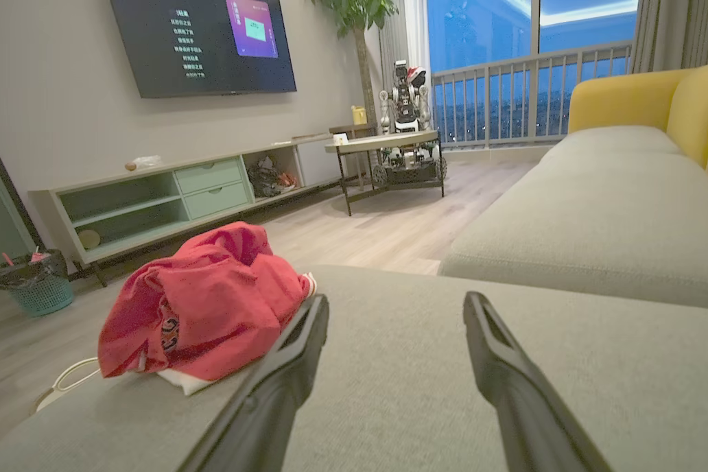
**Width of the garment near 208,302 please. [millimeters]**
127 mm

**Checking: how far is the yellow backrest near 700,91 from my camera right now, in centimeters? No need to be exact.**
126 cm

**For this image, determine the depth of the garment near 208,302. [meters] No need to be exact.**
0.32 m

